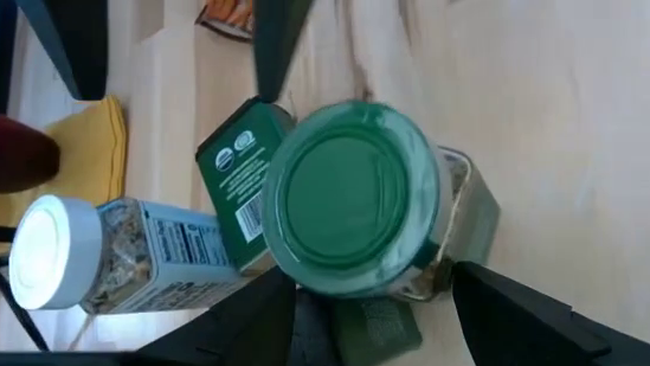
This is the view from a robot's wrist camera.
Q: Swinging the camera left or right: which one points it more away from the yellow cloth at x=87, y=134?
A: right
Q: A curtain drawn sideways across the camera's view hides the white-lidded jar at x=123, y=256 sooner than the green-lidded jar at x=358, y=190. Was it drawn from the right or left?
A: left
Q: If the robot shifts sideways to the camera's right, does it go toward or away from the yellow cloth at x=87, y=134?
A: away from
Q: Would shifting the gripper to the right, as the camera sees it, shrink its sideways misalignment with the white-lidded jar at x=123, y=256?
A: no
